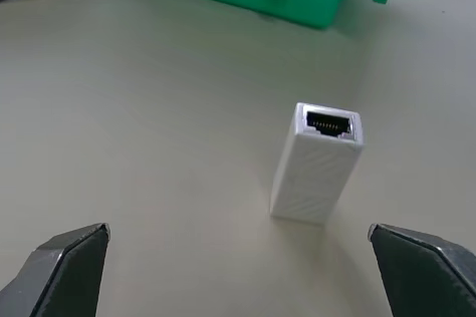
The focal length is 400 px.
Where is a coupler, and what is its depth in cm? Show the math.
Location: (317, 164)
Endpoints: (300, 221), (334, 109)
Span in pixels = sqrt((334 - 300)^2 + (221 - 109)^2) = 117 px
Physical span ≈ 3.9 cm
Depth = focal length * physical span / span in pixels = 400 * 3.9 / 117 = 13.3 cm
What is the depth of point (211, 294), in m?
0.116
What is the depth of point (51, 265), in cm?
7.3
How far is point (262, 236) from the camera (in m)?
0.133
